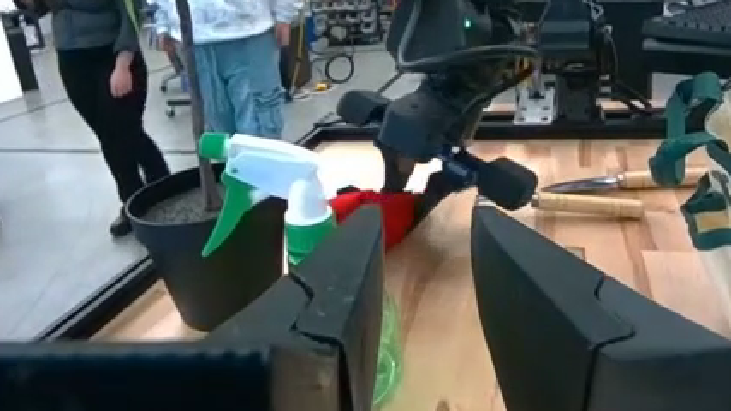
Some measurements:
Q: Forward distance along the approach axis, fingertips to the red knit glove at pixel (398, 202), in centimeters? No need to be exact. Digits only.
A: 31
